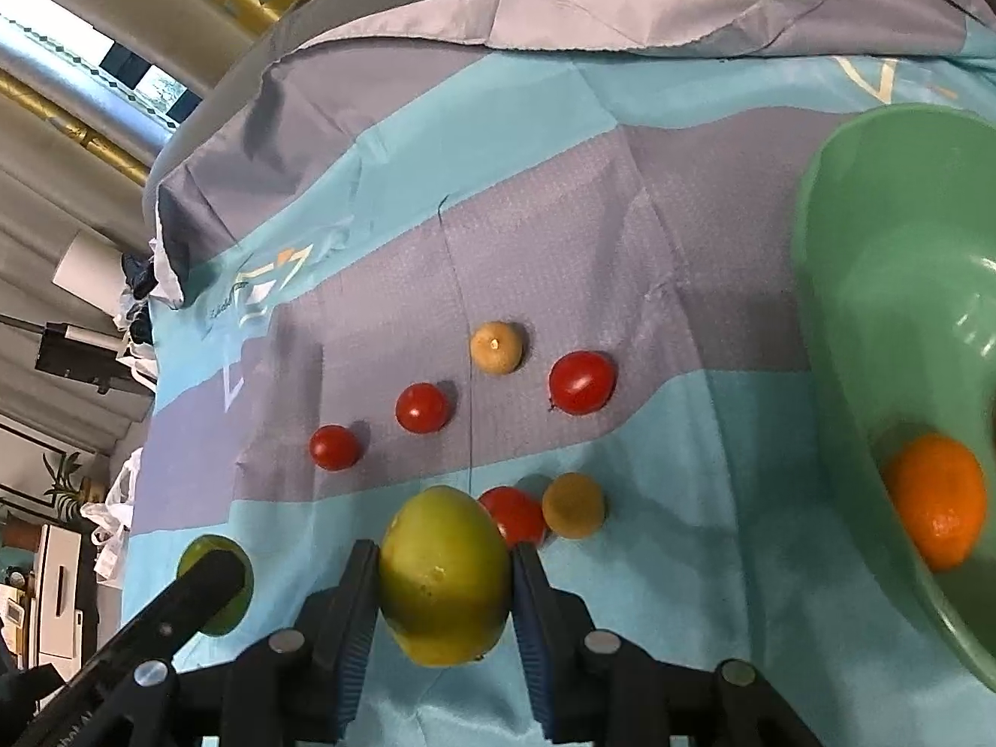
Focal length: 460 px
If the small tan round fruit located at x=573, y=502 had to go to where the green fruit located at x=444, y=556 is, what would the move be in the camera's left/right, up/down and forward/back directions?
left 4.9 cm, then down 0.3 cm, then back 6.6 cm

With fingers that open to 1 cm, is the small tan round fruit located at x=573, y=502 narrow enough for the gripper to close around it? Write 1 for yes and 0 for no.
0

